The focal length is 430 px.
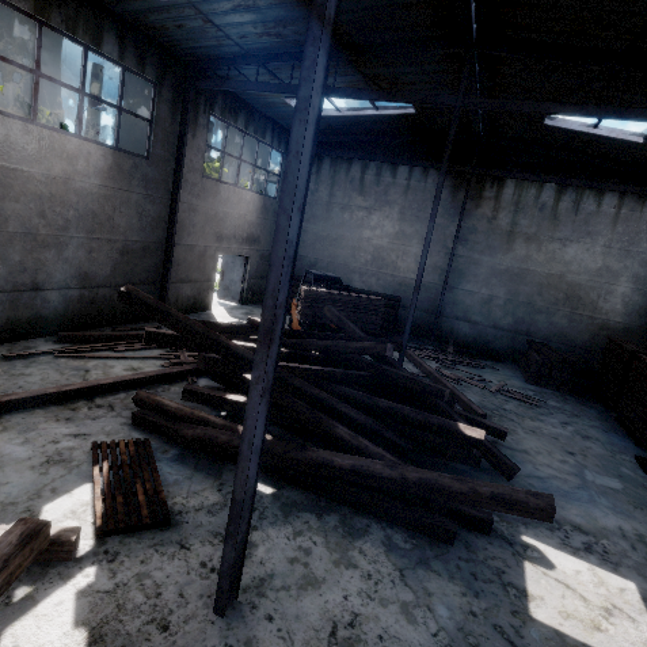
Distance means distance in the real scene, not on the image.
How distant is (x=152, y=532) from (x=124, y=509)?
1.53ft

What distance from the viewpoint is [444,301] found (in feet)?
61.7

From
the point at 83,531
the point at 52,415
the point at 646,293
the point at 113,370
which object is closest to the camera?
the point at 83,531

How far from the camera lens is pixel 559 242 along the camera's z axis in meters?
17.0

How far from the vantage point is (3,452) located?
19.7 ft

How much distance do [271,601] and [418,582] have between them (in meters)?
1.74

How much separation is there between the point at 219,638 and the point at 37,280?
924cm

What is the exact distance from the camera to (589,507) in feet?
24.5

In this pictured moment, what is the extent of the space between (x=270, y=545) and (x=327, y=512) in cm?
108

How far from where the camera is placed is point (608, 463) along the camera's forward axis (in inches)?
374

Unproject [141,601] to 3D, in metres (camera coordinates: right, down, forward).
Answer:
(-1.72, 2.64, 4.19)

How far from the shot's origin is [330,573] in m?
4.97

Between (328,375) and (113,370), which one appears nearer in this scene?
(328,375)

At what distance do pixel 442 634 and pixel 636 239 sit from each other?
662 inches

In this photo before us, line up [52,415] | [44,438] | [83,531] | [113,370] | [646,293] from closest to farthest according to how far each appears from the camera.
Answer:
[83,531] → [44,438] → [52,415] → [113,370] → [646,293]

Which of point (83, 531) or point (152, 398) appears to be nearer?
point (83, 531)

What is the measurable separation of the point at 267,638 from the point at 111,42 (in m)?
12.4

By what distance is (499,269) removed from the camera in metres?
17.9

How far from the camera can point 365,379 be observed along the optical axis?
879 centimetres

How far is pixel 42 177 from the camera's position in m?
9.62

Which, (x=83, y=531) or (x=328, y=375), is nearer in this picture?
(x=83, y=531)

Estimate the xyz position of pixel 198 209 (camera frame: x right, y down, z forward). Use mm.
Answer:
(-4264, -3922, 14796)

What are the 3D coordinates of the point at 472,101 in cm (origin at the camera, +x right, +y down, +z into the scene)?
(352, -525, 1010)
